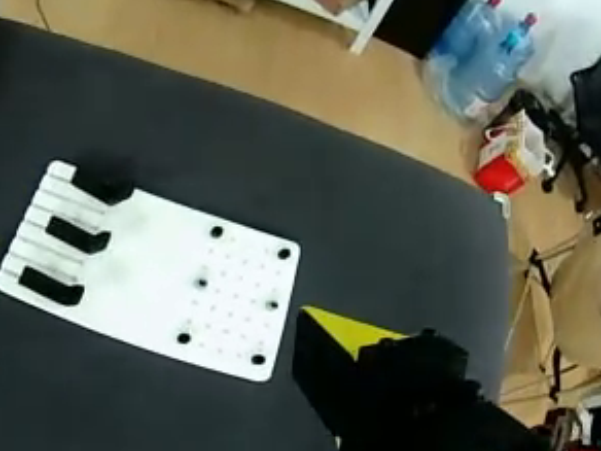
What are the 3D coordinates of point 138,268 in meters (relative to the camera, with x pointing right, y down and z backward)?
(-0.160, 0.046, -0.418)

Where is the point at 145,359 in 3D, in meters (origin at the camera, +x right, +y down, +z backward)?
(-0.143, 0.135, -0.395)

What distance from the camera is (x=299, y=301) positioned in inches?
18.92

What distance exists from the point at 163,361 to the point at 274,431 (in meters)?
0.14

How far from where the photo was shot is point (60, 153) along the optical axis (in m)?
0.43

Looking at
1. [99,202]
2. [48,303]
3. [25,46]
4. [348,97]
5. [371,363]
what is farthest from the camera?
[348,97]

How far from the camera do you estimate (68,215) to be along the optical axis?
1.327 ft

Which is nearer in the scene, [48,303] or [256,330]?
[48,303]

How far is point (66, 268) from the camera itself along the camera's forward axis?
0.39 m

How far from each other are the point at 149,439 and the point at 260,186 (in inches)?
12.06

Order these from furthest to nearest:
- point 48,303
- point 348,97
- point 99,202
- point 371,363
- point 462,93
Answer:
point 462,93 → point 348,97 → point 99,202 → point 48,303 → point 371,363

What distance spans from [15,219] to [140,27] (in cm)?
135.0

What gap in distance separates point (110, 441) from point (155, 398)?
0.06 meters

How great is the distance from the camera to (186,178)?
1.578 ft

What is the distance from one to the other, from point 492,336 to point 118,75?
636mm

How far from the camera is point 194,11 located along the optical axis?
1.59 metres

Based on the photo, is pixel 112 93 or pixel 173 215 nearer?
pixel 173 215

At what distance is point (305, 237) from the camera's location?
0.51 meters

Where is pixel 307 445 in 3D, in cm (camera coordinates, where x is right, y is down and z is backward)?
(2.5, 23.5, -43.0)

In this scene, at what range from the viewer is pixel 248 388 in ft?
1.40

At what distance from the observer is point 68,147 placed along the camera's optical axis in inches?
17.19

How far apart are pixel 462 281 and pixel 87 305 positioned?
48.2cm

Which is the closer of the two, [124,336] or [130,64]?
[124,336]
